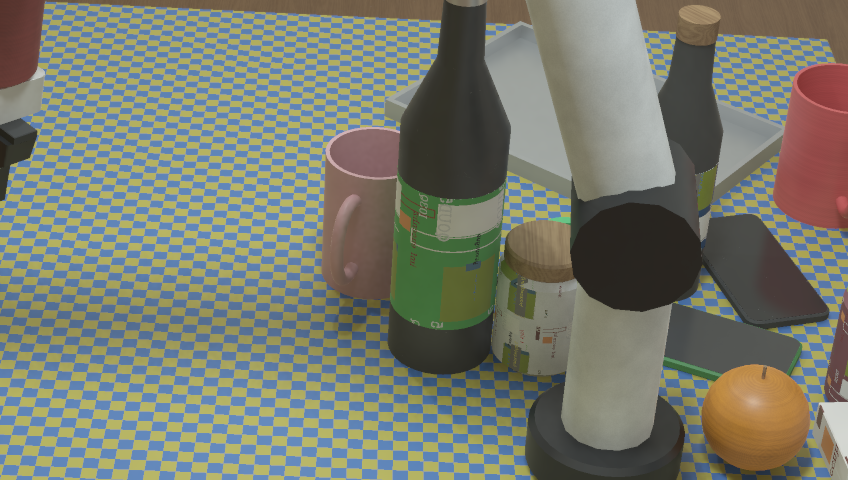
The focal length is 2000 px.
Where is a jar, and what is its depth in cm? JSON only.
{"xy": [535, 299], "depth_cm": 139.9}
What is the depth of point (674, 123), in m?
1.451
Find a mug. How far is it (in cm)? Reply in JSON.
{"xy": [360, 211], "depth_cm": 146.8}
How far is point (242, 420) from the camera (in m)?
1.382
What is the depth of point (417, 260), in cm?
139.1
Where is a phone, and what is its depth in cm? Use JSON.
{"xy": [759, 274], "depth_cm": 155.4}
